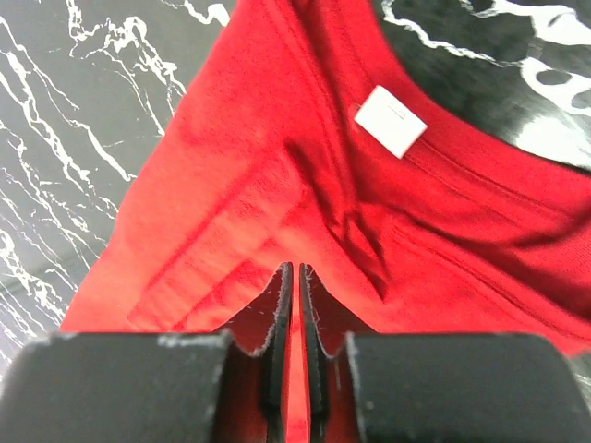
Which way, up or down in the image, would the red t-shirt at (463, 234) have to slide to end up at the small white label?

up

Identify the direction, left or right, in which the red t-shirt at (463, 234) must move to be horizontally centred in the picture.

left

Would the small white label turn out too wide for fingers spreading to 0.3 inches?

yes

